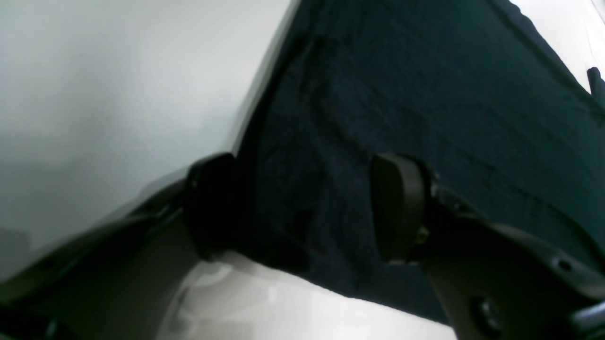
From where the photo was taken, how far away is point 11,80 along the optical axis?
0.094m

